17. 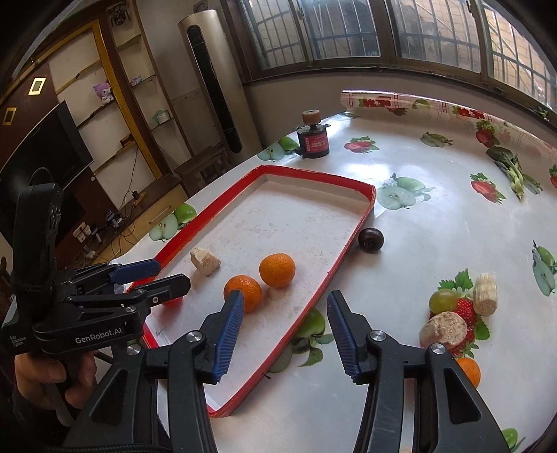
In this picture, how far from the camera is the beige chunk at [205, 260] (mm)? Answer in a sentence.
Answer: The camera is separated from the beige chunk at [205, 260] by 234 mm.
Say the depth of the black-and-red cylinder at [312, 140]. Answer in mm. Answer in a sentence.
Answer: The estimated depth of the black-and-red cylinder at [312, 140] from the camera is 370 mm.
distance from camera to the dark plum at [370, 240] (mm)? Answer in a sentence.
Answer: The distance from the camera to the dark plum at [370, 240] comes out to 210 mm.
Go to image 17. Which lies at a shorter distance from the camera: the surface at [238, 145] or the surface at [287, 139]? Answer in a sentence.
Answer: Of the surface at [238, 145] and the surface at [287, 139], the shallower in depth is the surface at [287, 139].
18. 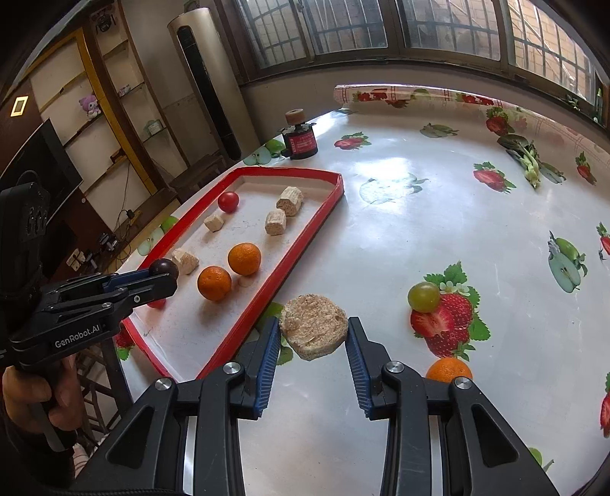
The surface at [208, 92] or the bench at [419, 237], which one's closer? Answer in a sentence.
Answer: Weighing the bench at [419, 237] against the surface at [208, 92] for camera distance, the nearer is the bench at [419, 237].
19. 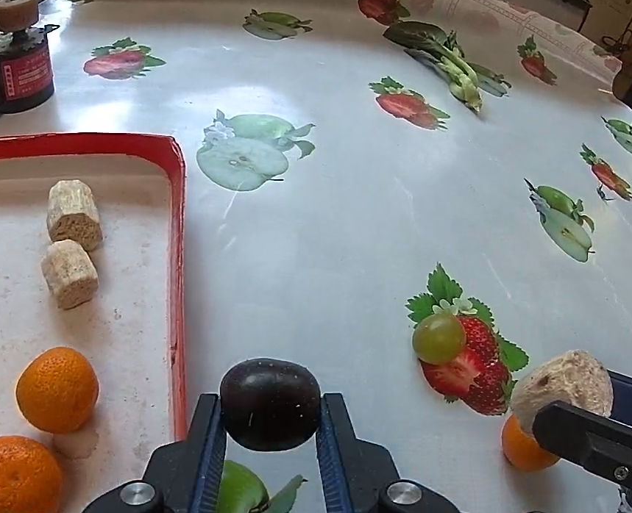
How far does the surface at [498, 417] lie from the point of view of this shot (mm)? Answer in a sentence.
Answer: The camera sees the surface at [498, 417] at a depth of 215 mm.
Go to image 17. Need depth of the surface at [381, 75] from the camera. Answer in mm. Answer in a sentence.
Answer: Judging by eye, the surface at [381, 75] is 914 mm from the camera.
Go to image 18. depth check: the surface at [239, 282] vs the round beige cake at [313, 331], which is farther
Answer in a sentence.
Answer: Between the surface at [239, 282] and the round beige cake at [313, 331], the object deeper in the scene is the surface at [239, 282].
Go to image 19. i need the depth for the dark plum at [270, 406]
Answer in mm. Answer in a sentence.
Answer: The camera is separated from the dark plum at [270, 406] by 110 mm.
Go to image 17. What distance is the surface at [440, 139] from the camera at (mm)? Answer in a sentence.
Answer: Relative to the camera, the surface at [440, 139] sits at a depth of 364 mm.
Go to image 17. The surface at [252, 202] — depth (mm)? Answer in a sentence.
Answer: The distance from the camera to the surface at [252, 202] comes out to 331 mm.
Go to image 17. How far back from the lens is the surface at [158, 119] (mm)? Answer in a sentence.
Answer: The distance between the lens and the surface at [158, 119] is 1461 mm.
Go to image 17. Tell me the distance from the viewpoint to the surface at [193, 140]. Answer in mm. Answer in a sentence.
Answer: The image puts the surface at [193, 140] at a depth of 1818 mm.
